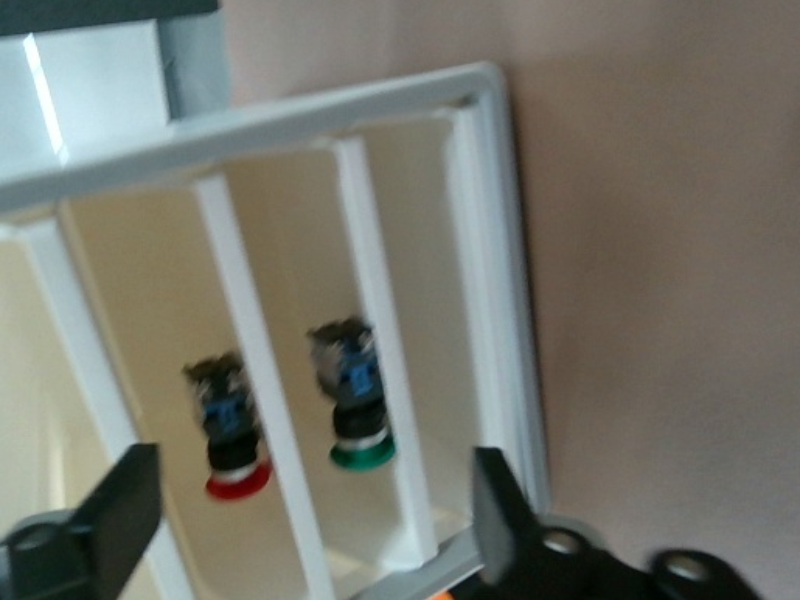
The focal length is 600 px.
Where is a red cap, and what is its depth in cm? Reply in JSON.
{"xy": [229, 426], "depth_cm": 32.7}
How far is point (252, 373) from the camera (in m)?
0.275
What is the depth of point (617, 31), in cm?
24.5
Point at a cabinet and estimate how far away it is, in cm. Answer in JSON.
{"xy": [255, 151], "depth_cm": 24.8}
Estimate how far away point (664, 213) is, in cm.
24.9
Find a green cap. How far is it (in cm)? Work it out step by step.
Position in the image: (364, 456)
Opposite edges: (334, 462), (393, 450)
Span in pixels = √((393 − 334)² + (462 − 450)²) = 60 px
Physical span ≈ 3.4 cm
Distance = focal length × physical span / span in pixels = 600 × 3.4 / 60 = 34.0 cm
